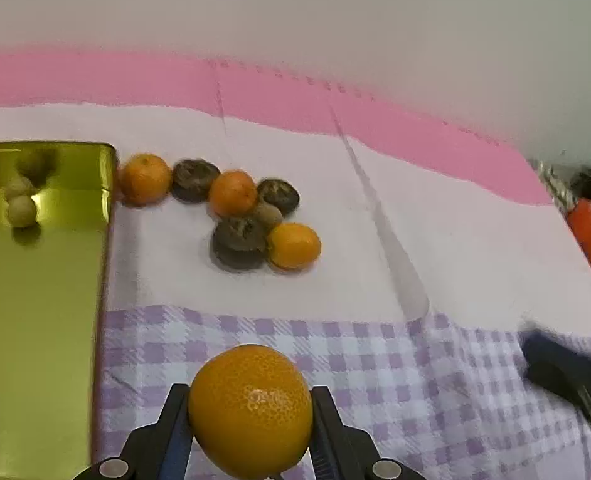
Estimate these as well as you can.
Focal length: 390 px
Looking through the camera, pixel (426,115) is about 62.5 cm away.
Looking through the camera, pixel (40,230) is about 23.7 cm away.
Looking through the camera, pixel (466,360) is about 30.1 cm away.
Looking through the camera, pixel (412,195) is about 43.9 cm away.
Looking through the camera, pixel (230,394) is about 9.5 cm away.
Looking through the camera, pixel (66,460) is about 15.3 cm away.
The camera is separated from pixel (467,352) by 31.0 cm.
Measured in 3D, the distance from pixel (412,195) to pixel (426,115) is 26.6 cm.
